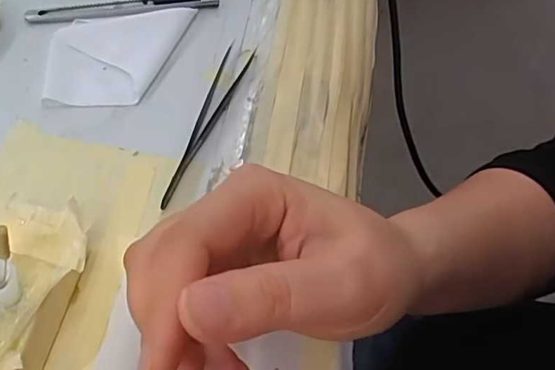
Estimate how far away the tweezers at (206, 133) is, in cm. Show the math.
Edges: (254, 50), (159, 206)
Physical size parallel to the image plane ≈ 10.5 cm
Size in the image = √((254 - 159)² + (206 - 50)²) = 183 px
Focal length ≈ 520 px
Depth = focal length · physical size / size in the image = 520 · 10.5 / 183 = 29.8 cm
